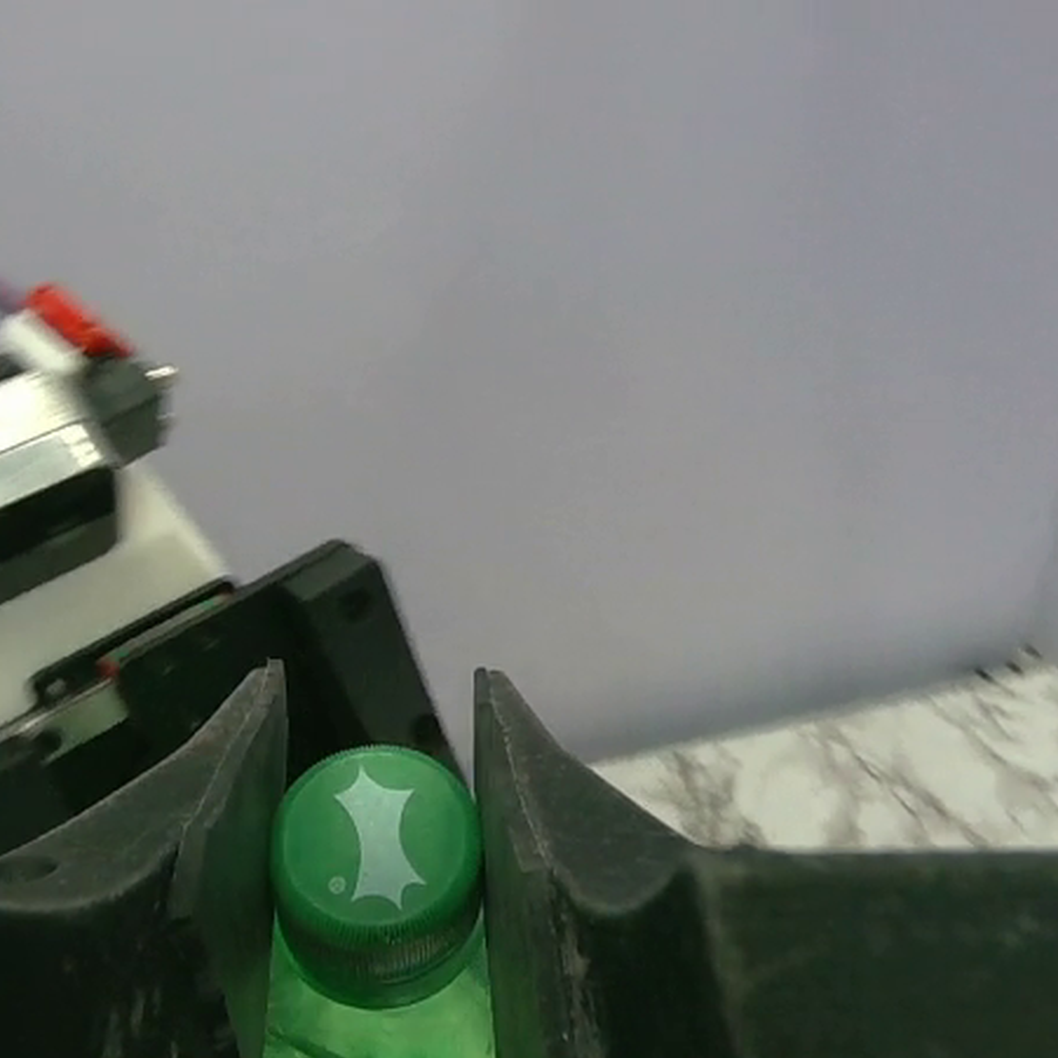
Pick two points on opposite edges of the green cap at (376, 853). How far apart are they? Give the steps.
Physical size ≈ 3.1 cm
Edge pixels: (376, 747), (376, 1007)
Size in the image = 1007 - 747 = 260 px
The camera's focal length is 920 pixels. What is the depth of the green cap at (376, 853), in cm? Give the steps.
Depth = focal length * physical size / size in the image = 920 * 3.1 / 260 = 11.0 cm
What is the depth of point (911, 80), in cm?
57.9
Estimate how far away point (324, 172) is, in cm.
56.3
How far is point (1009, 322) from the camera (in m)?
0.684
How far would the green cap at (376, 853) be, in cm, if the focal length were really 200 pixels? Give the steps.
Depth = focal length * physical size / size in the image = 200 * 3.1 / 260 = 2.4 cm
